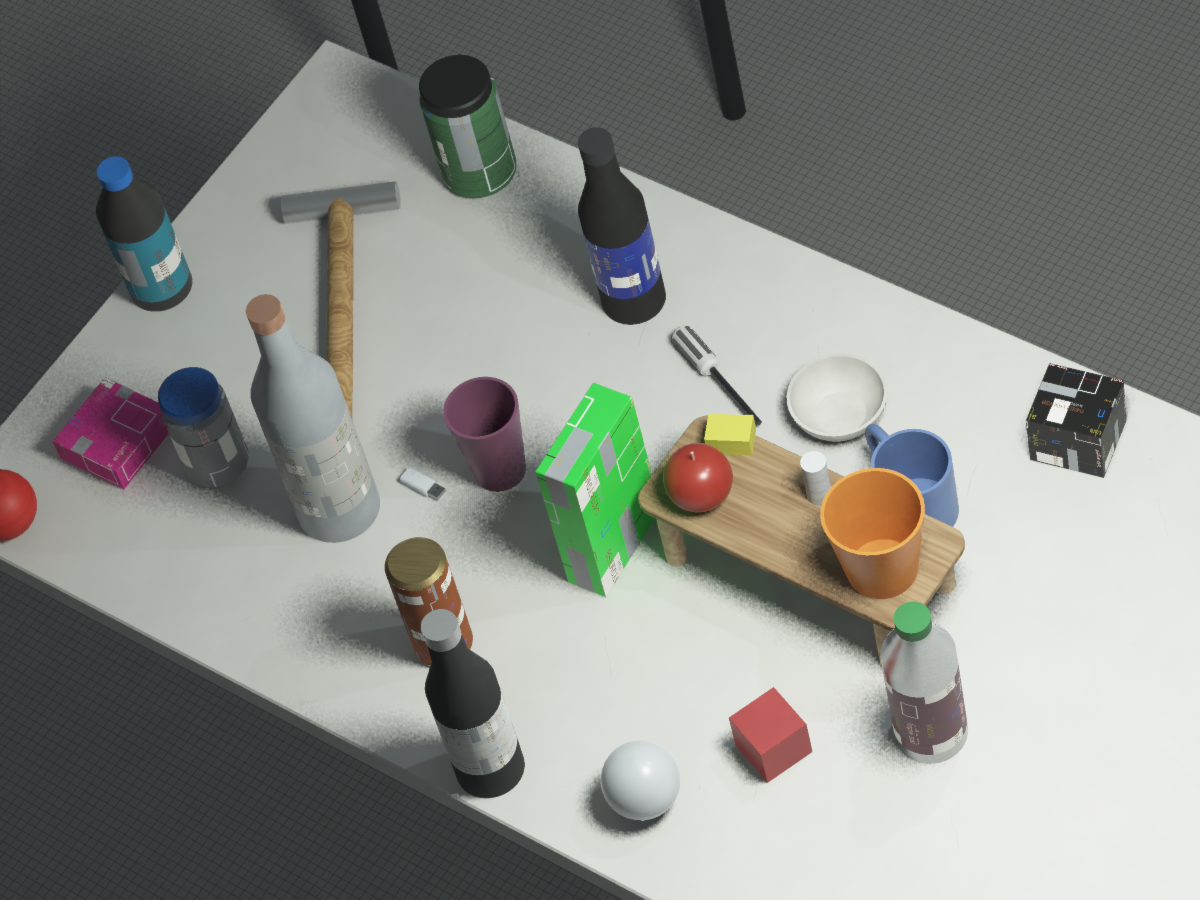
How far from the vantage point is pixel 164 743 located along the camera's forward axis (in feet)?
13.498

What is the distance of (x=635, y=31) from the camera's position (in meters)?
4.581

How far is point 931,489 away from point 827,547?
105mm

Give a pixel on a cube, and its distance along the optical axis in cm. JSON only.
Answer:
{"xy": [770, 734], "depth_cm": 319.8}

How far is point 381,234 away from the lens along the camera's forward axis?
362.7 centimetres

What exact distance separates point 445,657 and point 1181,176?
1.531 metres

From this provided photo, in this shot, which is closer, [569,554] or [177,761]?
[569,554]

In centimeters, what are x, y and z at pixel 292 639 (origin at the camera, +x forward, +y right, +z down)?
(338.3, -27.0, 16.7)

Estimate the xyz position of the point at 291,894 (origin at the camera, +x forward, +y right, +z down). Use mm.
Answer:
(3985, -319, 460)

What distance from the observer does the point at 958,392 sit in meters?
3.422

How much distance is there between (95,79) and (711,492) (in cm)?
165.7

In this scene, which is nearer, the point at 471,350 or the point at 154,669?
the point at 471,350

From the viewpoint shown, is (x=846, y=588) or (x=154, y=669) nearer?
(x=846, y=588)

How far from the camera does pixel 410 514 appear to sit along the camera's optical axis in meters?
3.439

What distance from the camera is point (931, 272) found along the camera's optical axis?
4310mm

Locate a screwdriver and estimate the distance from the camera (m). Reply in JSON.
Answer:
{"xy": [706, 362], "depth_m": 3.458}

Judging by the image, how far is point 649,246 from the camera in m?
3.454

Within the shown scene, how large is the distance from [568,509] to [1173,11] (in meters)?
1.506

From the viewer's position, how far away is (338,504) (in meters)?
3.388
